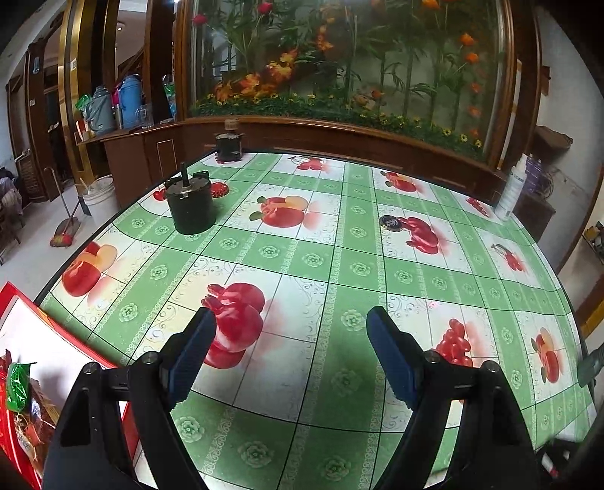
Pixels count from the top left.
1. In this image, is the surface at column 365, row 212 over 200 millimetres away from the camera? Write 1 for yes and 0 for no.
1
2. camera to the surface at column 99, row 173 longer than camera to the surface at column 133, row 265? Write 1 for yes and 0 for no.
1
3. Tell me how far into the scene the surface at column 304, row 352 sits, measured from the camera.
168 millimetres
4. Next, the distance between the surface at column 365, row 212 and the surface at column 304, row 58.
994 millimetres
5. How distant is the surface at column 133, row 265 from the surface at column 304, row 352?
210 millimetres
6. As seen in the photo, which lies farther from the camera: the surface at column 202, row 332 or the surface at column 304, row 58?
The surface at column 304, row 58
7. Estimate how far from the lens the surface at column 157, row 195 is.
329 millimetres
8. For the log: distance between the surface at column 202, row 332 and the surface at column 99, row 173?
2096 millimetres
